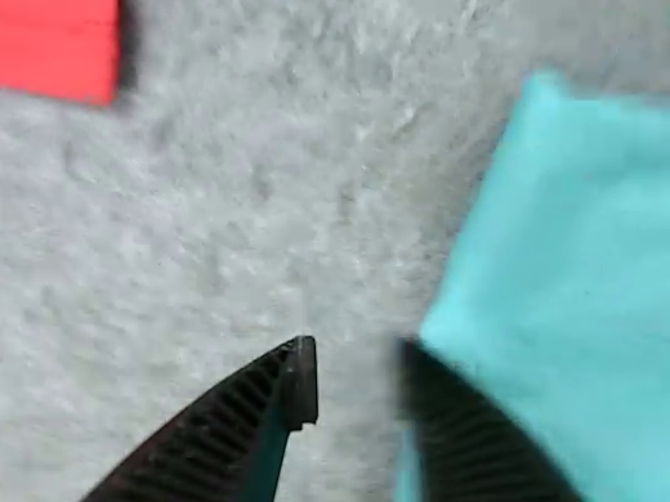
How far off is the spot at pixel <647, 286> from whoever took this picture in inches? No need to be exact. It's 7 in away.
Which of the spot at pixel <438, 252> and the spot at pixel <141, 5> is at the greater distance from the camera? The spot at pixel <438, 252> lies farther out.
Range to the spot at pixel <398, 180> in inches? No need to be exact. 7 in or so.
